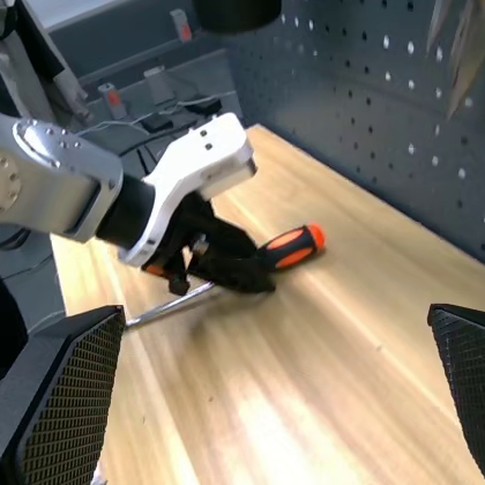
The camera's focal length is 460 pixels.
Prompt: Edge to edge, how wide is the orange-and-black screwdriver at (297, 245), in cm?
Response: The span of the orange-and-black screwdriver at (297, 245) from edge to edge is 2.6 cm.

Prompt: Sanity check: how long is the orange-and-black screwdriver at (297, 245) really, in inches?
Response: Lengthwise, the orange-and-black screwdriver at (297, 245) comes in at around 2.1 in.

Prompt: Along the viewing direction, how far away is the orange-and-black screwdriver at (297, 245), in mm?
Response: In camera coordinates, the orange-and-black screwdriver at (297, 245) has a depth of 365 mm.

